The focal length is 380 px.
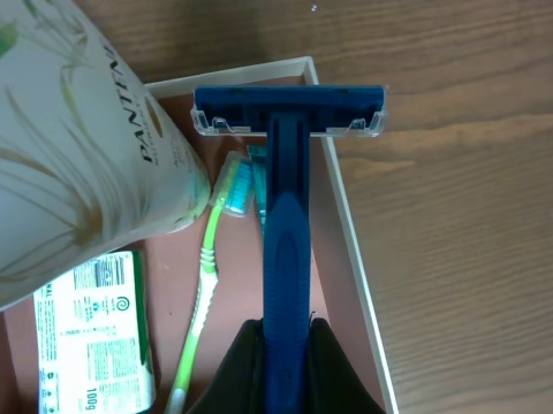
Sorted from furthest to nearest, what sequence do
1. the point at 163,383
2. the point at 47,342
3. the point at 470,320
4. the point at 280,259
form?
the point at 470,320 → the point at 163,383 → the point at 47,342 → the point at 280,259

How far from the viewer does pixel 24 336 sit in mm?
216

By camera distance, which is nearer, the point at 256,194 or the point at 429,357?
the point at 256,194

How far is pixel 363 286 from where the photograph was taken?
14.9 cm

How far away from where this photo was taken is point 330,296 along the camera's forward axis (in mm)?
221

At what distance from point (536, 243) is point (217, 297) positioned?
21.7 centimetres

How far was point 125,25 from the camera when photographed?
237mm

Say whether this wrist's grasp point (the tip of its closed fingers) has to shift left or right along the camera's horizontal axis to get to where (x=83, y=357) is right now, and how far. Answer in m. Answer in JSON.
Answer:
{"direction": "left", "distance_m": 0.099}

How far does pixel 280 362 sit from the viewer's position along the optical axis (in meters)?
0.072

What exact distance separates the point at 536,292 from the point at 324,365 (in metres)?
0.251

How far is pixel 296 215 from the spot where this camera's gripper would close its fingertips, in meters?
0.039

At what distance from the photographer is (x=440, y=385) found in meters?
0.241

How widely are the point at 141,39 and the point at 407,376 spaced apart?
27.5cm

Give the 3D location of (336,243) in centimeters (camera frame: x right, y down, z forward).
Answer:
(2.8, 1.7, 17.2)

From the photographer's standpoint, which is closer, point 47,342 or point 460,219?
point 47,342

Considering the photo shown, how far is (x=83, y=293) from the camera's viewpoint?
7.69 inches

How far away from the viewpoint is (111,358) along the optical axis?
0.639 ft

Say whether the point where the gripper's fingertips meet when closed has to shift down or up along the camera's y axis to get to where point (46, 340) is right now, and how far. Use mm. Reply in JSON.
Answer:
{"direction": "down", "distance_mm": 36}

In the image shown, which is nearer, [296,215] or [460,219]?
[296,215]

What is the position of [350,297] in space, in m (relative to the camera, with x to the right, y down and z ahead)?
(0.034, 0.041, 0.169)

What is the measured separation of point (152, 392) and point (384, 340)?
5.60 inches

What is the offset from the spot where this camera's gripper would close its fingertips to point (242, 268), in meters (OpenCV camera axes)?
(-0.020, 0.004, 0.136)

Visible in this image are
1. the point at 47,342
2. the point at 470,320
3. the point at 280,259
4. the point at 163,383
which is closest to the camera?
the point at 280,259

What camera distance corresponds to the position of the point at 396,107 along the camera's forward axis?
25.0 centimetres

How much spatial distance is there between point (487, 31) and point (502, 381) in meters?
0.239

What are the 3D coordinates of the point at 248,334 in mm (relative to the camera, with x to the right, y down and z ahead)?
(-6, 29, 84)

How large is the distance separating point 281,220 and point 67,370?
18.0 cm
